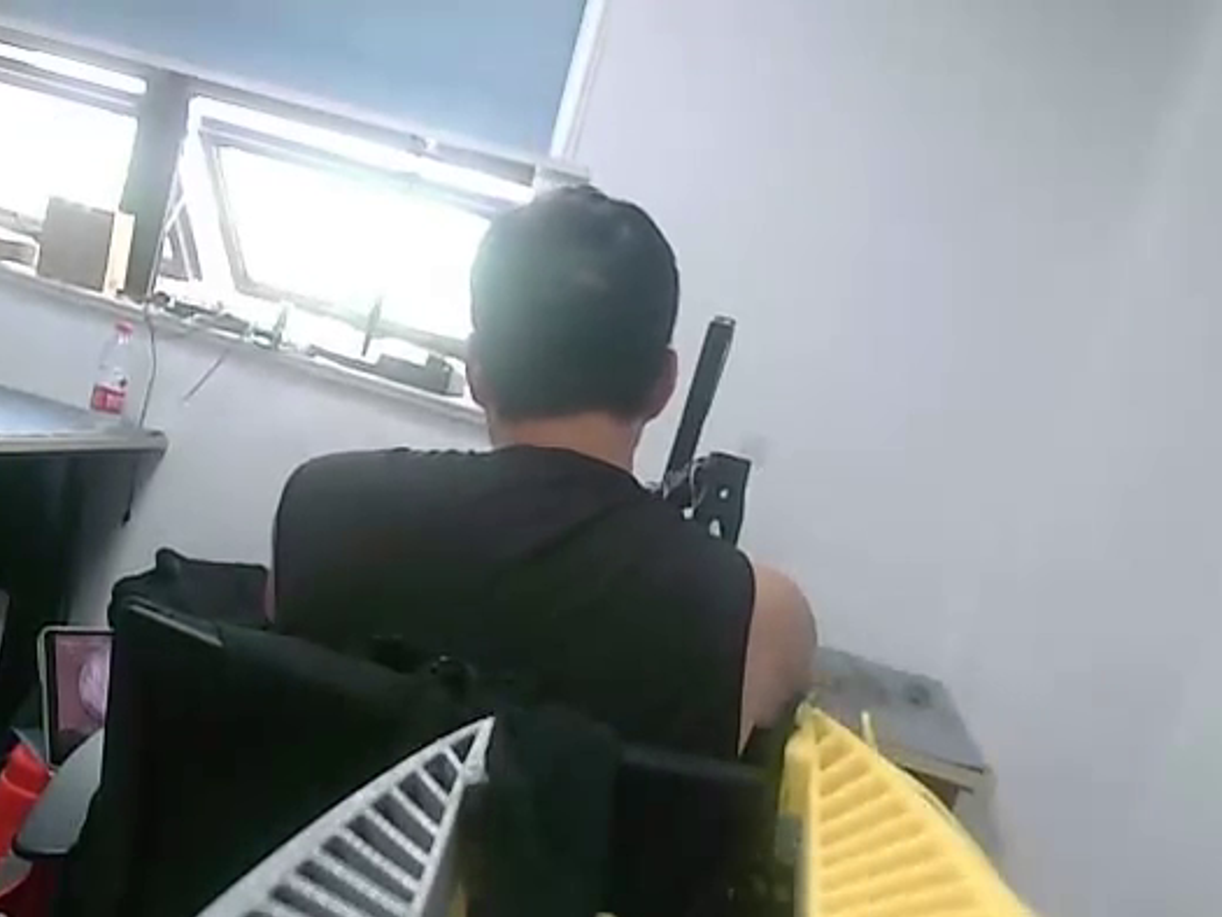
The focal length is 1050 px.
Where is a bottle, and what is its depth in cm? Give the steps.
Position in the image: (119, 366)
Opposite edges: (105, 412), (133, 328)
Apparent size = √((133 − 105)² + (412 − 328)²) = 89 px
Physical size ≈ 22.2 cm
Depth = focal length × physical size / apparent size = 1050 × 22.2 / 89 = 261.9 cm
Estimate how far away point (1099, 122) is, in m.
2.133
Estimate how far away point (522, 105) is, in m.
2.431
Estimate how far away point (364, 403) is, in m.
2.588
